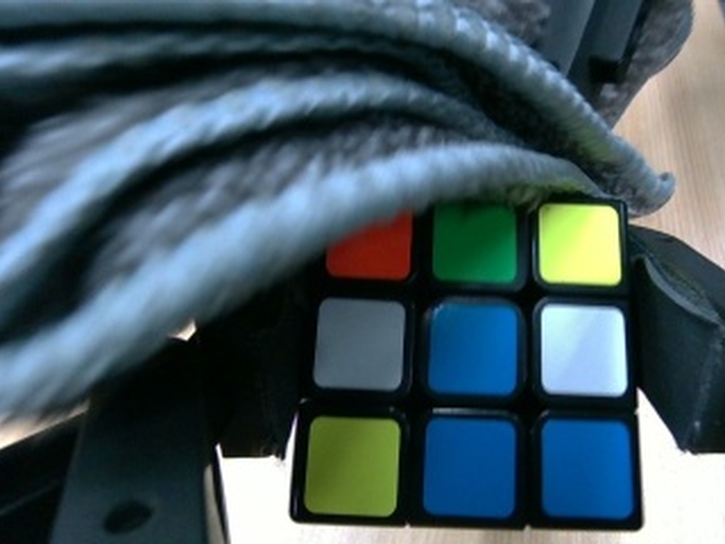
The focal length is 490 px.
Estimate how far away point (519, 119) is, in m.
0.08
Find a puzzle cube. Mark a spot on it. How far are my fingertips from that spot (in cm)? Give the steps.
Where the fingertips would meet: at (476, 281), depth ≈ 11.2 cm
Puzzle cube: at (467, 366), depth ≈ 8.2 cm
Forward = object depth − fingertip depth = 8.2 − 11.2 = -3.0 cm
Right of the fingertips ≈ -0.4 cm
Down from the fingertips ≈ 1.4 cm
Straight-line distance = √(forward² + right² + down²) = √((-3.0)² + (-0.4)² + 1.4²) = 3.3 cm
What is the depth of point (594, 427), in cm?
8.0
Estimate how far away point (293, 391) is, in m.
0.08
